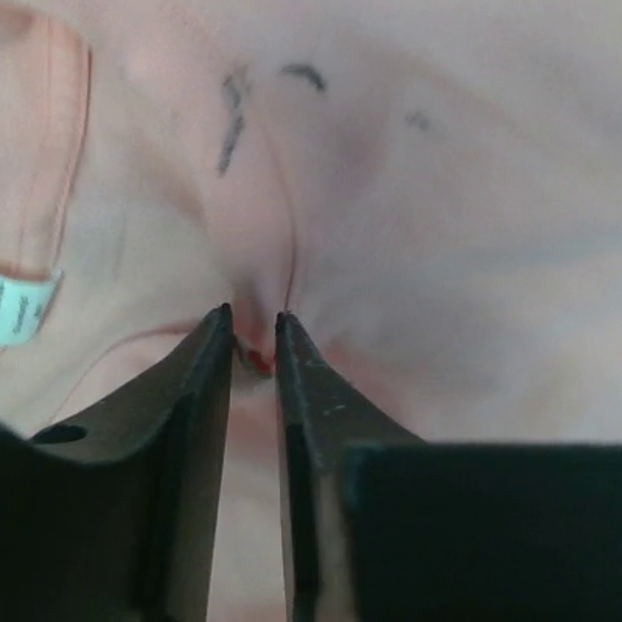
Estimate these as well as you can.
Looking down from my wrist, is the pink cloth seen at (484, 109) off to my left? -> No
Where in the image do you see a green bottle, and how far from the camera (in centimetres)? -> I can't find the green bottle in this picture.
